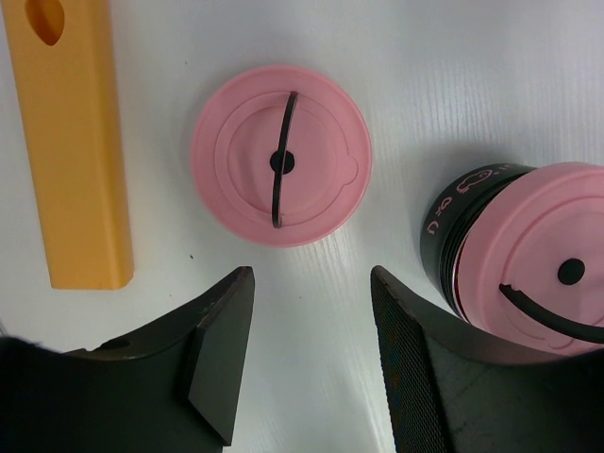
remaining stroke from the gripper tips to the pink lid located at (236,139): 0.118m
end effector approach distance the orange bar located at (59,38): 0.133m
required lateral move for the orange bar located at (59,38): left
